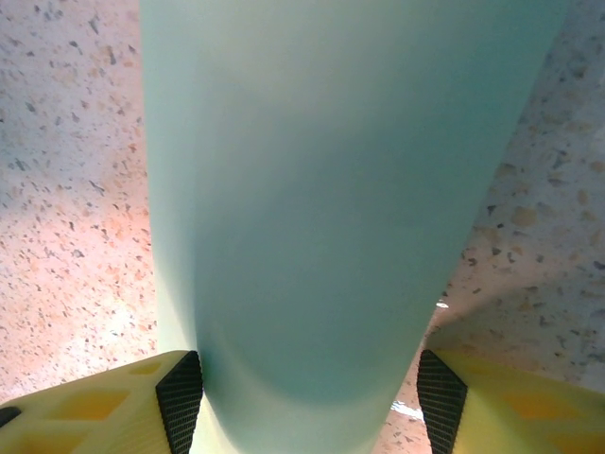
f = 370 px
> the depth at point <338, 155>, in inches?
The camera is 2.9 inches from point <338, 155>.
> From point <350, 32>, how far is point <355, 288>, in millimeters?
Somewhere around 52 millimeters.
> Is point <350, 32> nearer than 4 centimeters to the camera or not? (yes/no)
No.
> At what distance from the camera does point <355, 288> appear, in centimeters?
Its depth is about 8.5 centimeters.
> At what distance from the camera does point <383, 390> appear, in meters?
Somewhere near 0.101 meters.
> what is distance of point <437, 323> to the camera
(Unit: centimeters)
It's roughly 8.9 centimeters from the lens.
